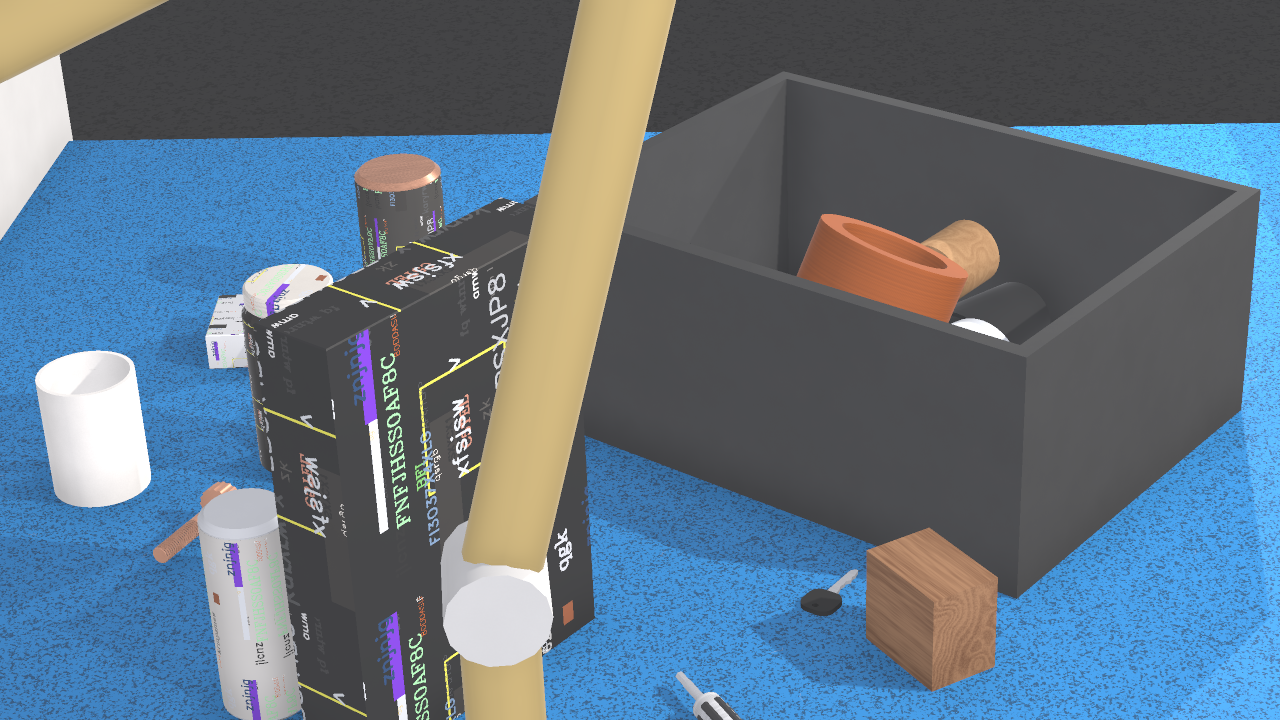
[request] Tell me which of the key at (826, 598) and the box at (398, 464) is more distant from the lens.
[reply] The key
[request] Can you measure the spot at pixel (692, 429) to the key at (826, 598)? Roughly is fine.
[reply] 0.2 meters
[request] Tell me if the block at (931, 608) is nearer to the camera than 0.56 meters. Yes or no?
[reply] No
[request] In three-dimensional space, how far apart are the box at (398, 464) and the block at (931, 608)? Roughly is fine.
[reply] 0.3 meters
[request] Tell me how far into the scene the spot at pixel (807, 241) sits, measured from the camera. Roughly is fine.
[reply] 1.9 meters
[request] Distance from the spot at pixel (1162, 0) to the spot at pixel (900, 211)? Roughly is fine.
[reply] 3.3 meters
[request] What's the distance between the spot at pixel (1231, 267) and the spot at pixel (117, 498)? Roughly is fine.
[reply] 0.8 meters
